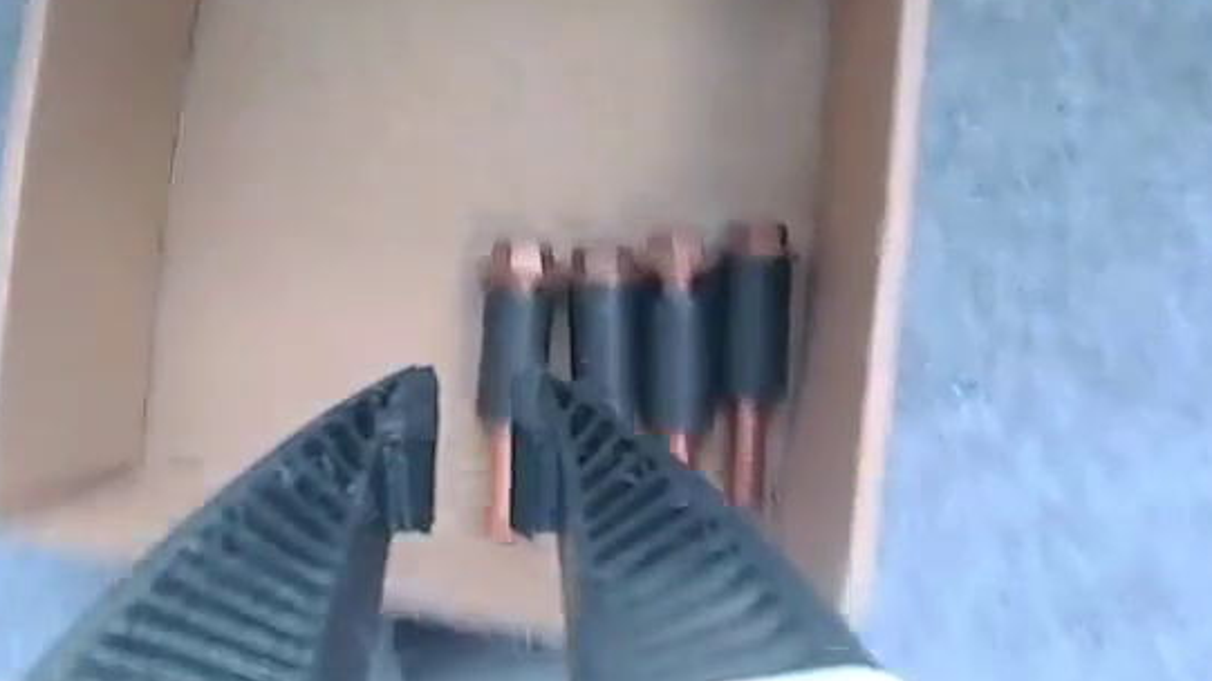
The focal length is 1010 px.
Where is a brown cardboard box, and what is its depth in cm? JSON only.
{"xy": [366, 23], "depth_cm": 28.7}
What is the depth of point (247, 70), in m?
0.288
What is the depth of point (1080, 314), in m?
0.257
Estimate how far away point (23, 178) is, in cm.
22.3
